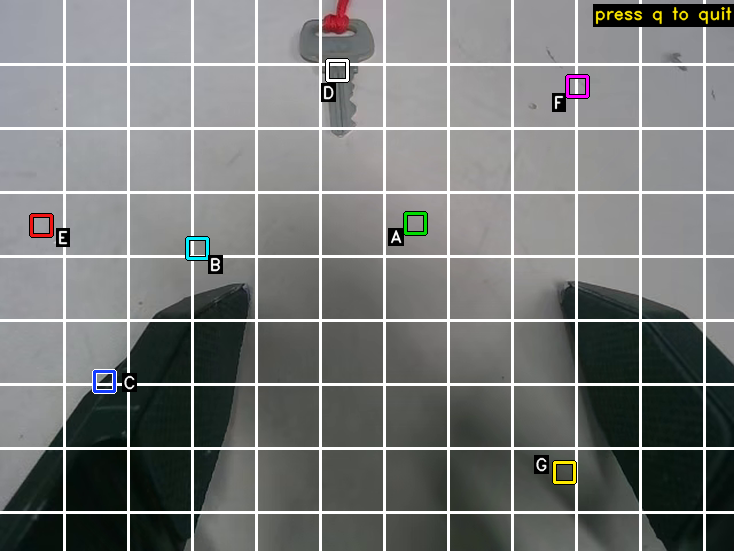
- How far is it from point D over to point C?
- Straight-line distance, point D to point C: 11 cm.
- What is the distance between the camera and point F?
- The z-distance from the camera to point F is 13 cm.
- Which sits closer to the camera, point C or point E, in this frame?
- Of point C and point E, nearest the camera position is point C.
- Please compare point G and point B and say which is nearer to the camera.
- Comparing how far point G and point B are from the camera, the nearer is point G.
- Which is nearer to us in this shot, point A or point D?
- Comparing point A and point D, the smaller distance from the camera belongs to point A.
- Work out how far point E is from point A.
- The 3D distance between point E and point A comes to 9 cm.
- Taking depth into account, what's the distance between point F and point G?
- A string stretched from point F to point G would measure 11 cm.
